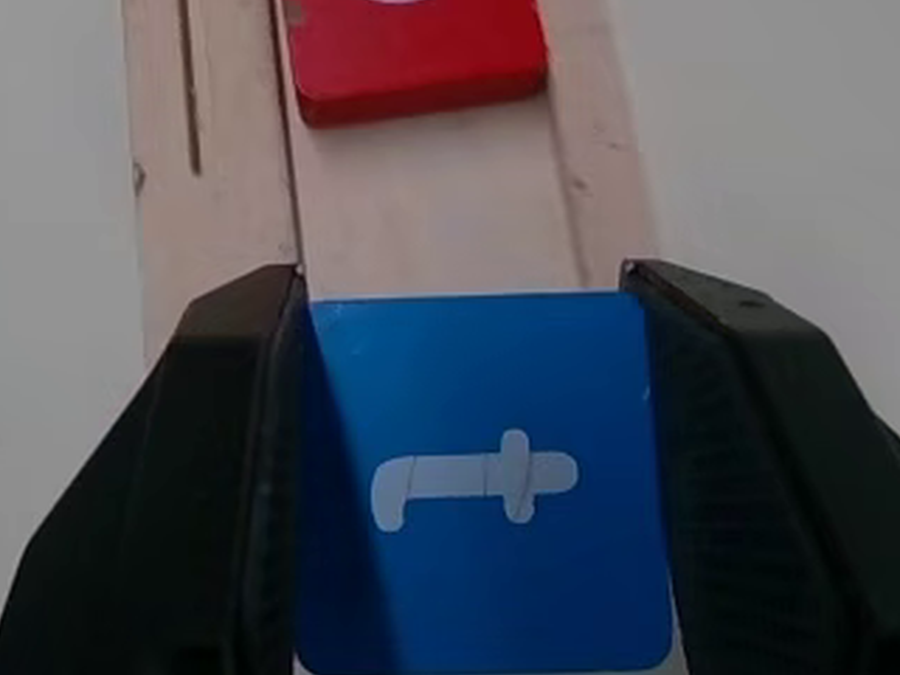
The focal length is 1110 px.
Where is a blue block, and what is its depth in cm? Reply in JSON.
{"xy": [476, 434], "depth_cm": 9.0}
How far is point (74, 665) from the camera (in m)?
0.058
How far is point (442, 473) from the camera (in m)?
0.089
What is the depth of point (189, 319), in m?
0.088
